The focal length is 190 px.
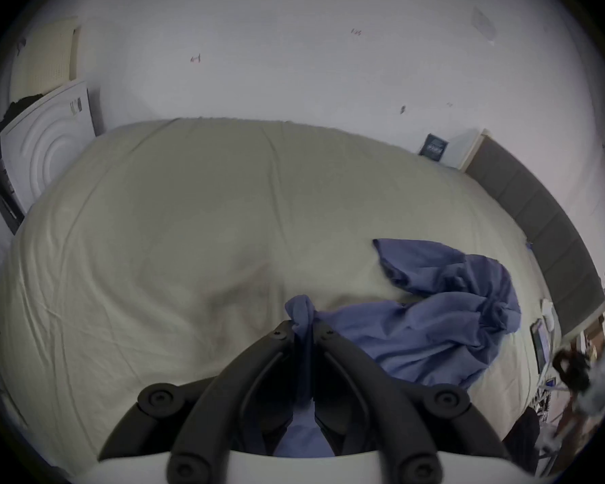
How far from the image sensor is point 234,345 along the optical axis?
0.19m

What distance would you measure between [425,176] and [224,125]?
76.6 centimetres

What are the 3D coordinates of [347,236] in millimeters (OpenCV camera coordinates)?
(74, -9, 315)

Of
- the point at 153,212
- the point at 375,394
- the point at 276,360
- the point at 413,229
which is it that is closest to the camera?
the point at 375,394

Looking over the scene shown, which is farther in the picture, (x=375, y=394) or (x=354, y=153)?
(x=354, y=153)

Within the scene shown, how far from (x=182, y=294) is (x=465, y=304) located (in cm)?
38.7

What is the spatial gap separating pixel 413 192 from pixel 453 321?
378mm

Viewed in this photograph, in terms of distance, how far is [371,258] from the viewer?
0.958ft

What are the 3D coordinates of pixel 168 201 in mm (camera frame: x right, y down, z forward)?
(-259, -77, 308)

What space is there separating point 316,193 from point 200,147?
380 millimetres

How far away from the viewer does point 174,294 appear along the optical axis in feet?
0.68

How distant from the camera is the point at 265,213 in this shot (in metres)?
0.32

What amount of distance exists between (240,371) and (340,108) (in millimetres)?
951

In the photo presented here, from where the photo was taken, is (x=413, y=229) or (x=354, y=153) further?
(x=354, y=153)

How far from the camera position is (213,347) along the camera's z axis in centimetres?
18.0

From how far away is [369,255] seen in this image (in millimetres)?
296

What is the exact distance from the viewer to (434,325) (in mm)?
197

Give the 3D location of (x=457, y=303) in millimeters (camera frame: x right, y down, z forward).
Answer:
(220, 89, 207)

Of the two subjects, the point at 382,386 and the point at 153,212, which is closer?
the point at 382,386

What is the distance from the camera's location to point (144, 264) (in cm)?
22.3

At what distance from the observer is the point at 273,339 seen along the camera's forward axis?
8.2 centimetres

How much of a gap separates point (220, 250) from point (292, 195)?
17.7 centimetres

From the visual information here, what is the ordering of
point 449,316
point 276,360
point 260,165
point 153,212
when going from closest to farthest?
point 276,360, point 449,316, point 153,212, point 260,165
